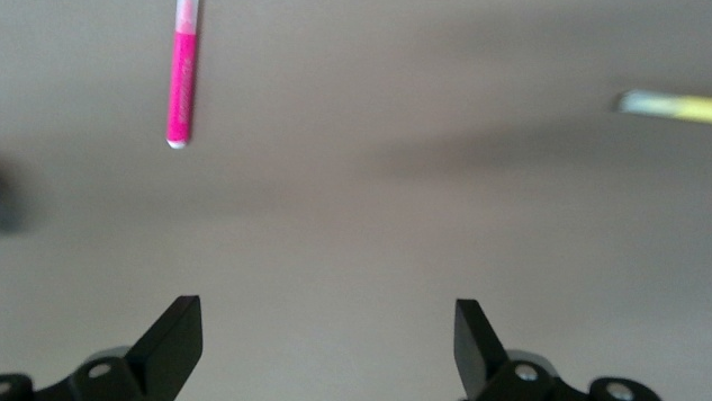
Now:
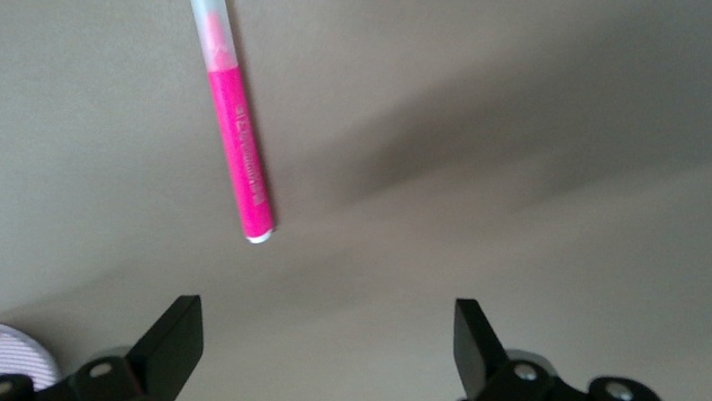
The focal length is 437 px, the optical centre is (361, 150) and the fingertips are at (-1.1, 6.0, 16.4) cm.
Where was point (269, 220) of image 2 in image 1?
[186, 136]
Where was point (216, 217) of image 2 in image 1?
[151, 123]
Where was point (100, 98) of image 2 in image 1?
[99, 23]
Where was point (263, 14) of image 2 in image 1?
[221, 8]
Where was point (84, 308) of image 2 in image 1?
[36, 158]
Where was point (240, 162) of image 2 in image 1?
[178, 92]
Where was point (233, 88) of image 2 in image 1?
[187, 46]
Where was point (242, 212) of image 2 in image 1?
[169, 124]
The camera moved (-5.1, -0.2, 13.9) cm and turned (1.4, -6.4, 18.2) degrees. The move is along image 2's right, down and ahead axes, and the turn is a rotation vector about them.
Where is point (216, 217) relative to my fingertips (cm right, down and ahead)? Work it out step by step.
Same point in image 1: (151, 123)
Lens distortion: small
Without the rotation = (151, 123) rotated by (-1.4, 6.4, -18.2) degrees = (211, 191)
Disparity in y = 191 − 217 = -26 px
Pixels from centre = 191 − 150 = 41 px
Depth = (focal length × move down − pixels from centre × move ahead) / disparity = (437 × (-0.2) − 41 × 13.9) / (-26) = (-87.4 − 569.9) / (-26) = -657.3 / (-26) = 25.3 cm
Right of the camera = (x − centre x) × depth / focal length = (216 − 361) × 25.3 / 437 = -8.4 cm
Down from the camera = (y − centre y) × depth / focal length = (217 − 150) × 25.3 / 437 = 3.9 cm
Offset = (right, down, depth) − fingertips = (-8.4, 3.9, 25.3) − (-1.1, 6.0, 16.4) = (-7.3, -2.1, 8.9) cm
Would the fingertips close on that exact spot? no
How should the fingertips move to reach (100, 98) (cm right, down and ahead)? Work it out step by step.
Same point in image 1: (99, 23)
Lens distortion: small, but the point shifts too little to triangulate reliably
Depth ≈ 23.0 cm
Right of the camera ≈ -13.9 cm
Down from the camera ≈ -2.8 cm
Offset = (right, down, depth) − fingertips = (-13.9, -2.8, 23.0) − (-1.1, 6.0, 16.4) = (-12.8, -8.8, 6.6) cm
Would the fingertips close on that exact spot? no
